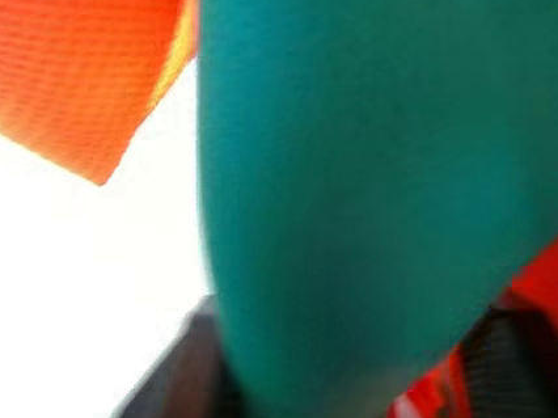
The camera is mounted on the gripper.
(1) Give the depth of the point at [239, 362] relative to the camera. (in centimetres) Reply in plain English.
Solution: The point at [239, 362] is at a depth of 6.7 cm.
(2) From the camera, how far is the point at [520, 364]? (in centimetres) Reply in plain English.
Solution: The camera sees the point at [520, 364] at a depth of 6.6 cm.
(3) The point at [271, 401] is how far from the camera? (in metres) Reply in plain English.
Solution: Seen from the camera, the point at [271, 401] lies at a depth of 0.068 m.
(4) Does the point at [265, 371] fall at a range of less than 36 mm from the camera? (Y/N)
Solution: N
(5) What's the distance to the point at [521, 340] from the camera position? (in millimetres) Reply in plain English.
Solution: Seen from the camera, the point at [521, 340] lies at a depth of 68 mm.
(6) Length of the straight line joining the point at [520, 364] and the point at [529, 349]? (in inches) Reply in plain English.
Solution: The distance separating the point at [520, 364] and the point at [529, 349] is roughly 0.1 in.
